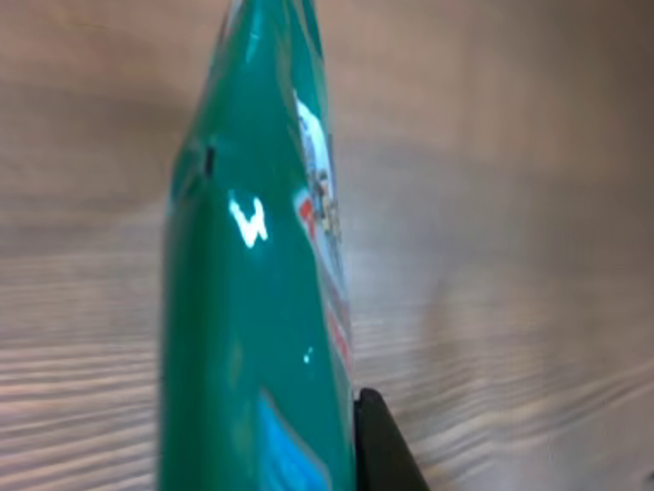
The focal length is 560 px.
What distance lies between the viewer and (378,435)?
0.080 meters

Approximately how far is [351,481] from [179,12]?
0.274 meters

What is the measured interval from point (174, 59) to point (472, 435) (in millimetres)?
356

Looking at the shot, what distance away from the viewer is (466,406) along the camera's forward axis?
44.2 centimetres

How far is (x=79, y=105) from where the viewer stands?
25.6 centimetres

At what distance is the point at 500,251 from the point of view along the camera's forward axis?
47.1 cm

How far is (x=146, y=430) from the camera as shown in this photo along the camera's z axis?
0.279 m

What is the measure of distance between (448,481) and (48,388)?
305mm

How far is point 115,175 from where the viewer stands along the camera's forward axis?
0.267m

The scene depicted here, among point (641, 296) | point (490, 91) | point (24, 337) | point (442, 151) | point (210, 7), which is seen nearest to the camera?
point (24, 337)

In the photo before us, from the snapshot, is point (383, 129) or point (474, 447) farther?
point (474, 447)

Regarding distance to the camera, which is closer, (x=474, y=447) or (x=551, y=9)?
(x=474, y=447)

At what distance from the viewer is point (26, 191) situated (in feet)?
0.795

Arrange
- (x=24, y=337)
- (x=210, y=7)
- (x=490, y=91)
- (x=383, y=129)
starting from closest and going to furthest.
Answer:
(x=24, y=337)
(x=210, y=7)
(x=383, y=129)
(x=490, y=91)

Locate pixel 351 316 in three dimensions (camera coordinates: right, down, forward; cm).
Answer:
(1.6, 4.6, 36.4)

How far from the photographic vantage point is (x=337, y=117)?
1.165 feet

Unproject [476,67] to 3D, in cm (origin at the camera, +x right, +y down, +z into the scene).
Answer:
(12.2, -14.5, 44.8)

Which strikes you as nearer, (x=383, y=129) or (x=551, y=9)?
(x=383, y=129)

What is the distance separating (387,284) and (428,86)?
15.0 centimetres

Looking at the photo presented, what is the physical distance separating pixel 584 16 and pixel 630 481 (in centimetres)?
52.3

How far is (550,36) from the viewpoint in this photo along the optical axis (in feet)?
1.712

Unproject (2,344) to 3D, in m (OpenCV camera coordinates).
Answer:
(-0.138, 0.042, 0.238)

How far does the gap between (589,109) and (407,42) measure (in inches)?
11.02
